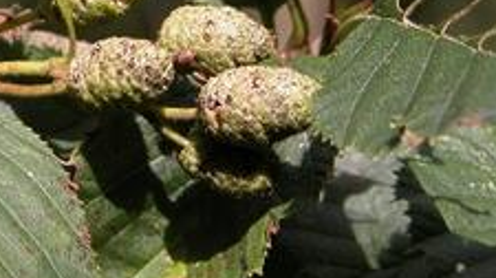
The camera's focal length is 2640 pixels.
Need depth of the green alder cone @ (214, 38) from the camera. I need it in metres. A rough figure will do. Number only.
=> 0.31
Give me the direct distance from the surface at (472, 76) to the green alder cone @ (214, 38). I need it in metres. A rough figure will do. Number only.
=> 0.03
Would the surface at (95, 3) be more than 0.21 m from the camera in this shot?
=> Yes.
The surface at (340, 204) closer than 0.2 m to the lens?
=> No.
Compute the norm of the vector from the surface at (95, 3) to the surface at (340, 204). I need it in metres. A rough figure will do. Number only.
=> 0.05
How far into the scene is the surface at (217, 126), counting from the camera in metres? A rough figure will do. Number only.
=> 0.30
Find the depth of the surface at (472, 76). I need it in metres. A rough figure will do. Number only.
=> 0.30
